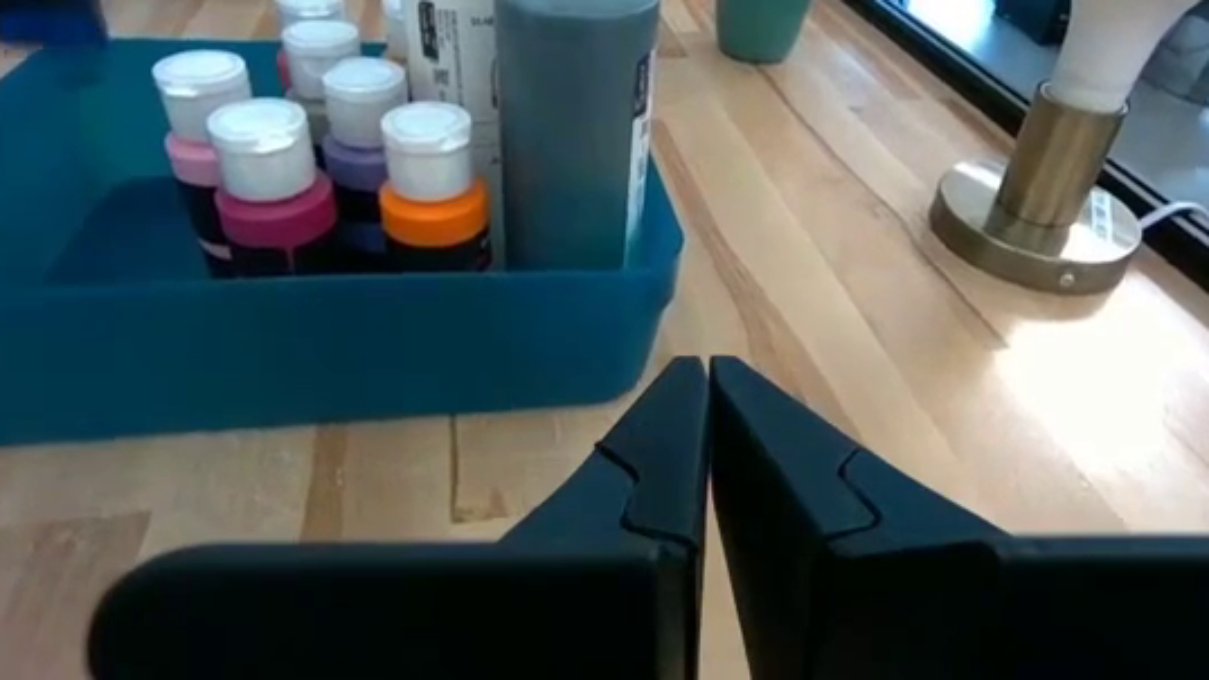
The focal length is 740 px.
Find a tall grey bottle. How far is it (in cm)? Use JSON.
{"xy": [577, 12], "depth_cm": 20.3}
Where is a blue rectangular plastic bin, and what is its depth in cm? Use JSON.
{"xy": [97, 345], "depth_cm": 20.8}
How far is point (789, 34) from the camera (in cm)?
54.0
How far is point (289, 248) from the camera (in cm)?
22.3
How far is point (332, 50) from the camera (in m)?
0.264
